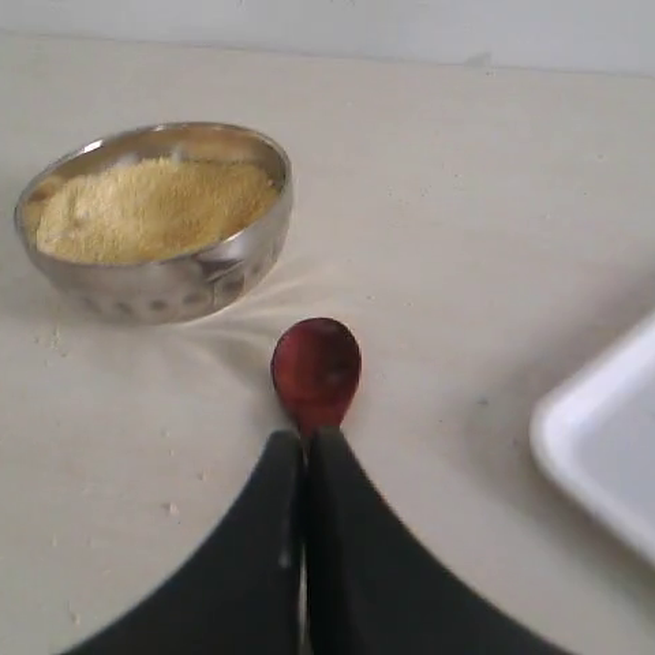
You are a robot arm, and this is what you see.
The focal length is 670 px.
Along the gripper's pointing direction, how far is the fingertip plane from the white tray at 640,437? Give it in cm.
Approx. 14.0 centimetres.
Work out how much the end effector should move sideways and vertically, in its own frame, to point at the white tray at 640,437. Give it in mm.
Move the gripper 139 millimetres to the right and 80 millimetres down.
